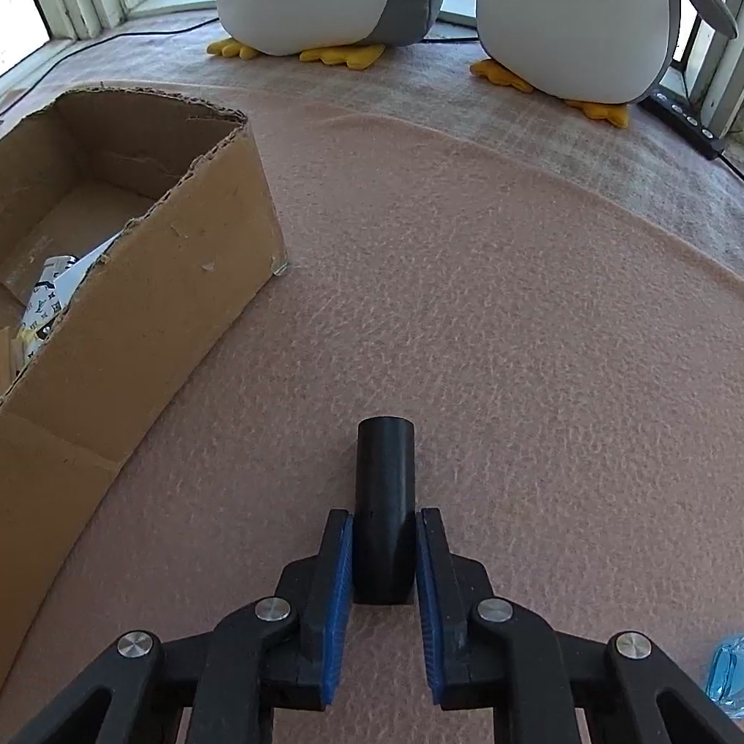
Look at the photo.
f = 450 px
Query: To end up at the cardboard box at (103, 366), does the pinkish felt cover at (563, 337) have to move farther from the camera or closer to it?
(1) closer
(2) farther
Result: (1)
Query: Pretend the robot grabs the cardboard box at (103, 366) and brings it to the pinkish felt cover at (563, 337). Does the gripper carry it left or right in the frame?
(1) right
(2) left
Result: (1)
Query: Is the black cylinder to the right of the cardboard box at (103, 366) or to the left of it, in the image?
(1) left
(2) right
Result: (2)
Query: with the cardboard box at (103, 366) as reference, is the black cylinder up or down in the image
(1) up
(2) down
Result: (2)
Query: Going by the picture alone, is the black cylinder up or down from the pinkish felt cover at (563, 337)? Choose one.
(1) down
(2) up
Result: (1)
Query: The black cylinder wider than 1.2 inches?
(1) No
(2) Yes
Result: (1)
